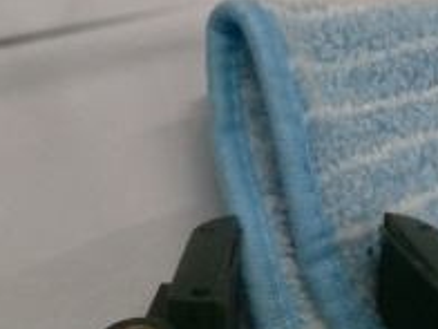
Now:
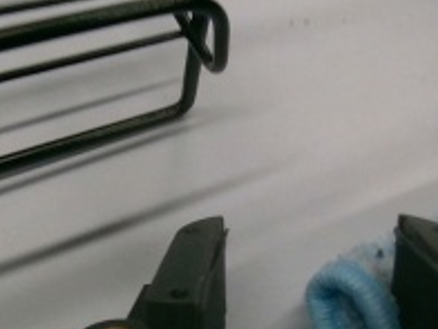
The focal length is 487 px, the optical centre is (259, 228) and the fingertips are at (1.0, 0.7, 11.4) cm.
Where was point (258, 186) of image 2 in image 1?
[156, 21]
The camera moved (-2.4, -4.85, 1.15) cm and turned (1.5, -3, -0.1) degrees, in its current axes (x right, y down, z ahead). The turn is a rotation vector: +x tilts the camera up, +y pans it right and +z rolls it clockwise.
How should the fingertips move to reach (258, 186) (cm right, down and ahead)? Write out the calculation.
Same point in image 1: (156, 21)
Lens distortion: small
Without the rotation = (156, 21) rotated by (-1.5, 3, 0.1) degrees = (184, 38)
Disparity in y = 38 - 186 = -148 px
Pixels from centre = 38 - 228 = -190 px
Depth = (focal length * move down - pixels from centre * move ahead) / disparity = (487 * (-4.85) - (-190) * 1.15) / (-148) = (-2361.95 - (-218.5)) / (-148) = -2143.45 / (-148) = 14.5 cm
Right of the camera = (x - centre x) * depth / focal length = (258 - 259) * 14.5 / 487 = 0.0 cm
Down from the camera = (y - centre y) * depth / focal length = (186 - 228) * 14.5 / 487 = -1.3 cm
From the fingertips = (right, down, depth) - fingertips = (0.0, -1.3, 14.5) - (1.0, 0.7, 11.4) = (-1.0, -2.0, 3.1) cm
Between the fingers? no
